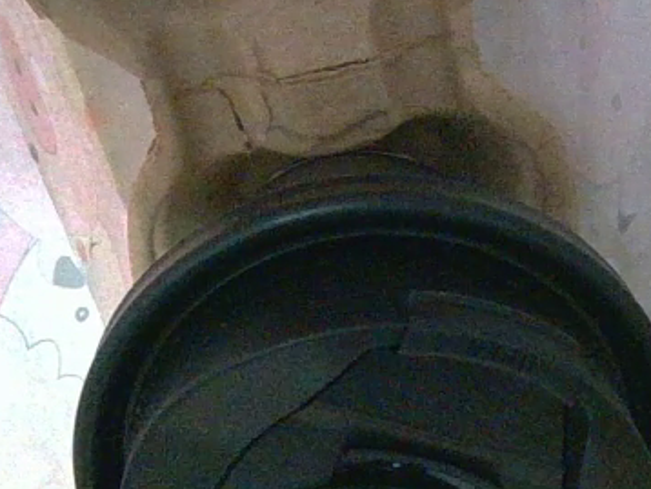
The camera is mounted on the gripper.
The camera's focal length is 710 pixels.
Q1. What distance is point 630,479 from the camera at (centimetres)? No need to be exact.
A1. 8

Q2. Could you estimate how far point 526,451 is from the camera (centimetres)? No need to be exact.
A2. 8

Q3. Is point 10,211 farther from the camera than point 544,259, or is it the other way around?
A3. point 10,211

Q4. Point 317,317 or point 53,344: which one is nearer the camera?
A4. point 317,317

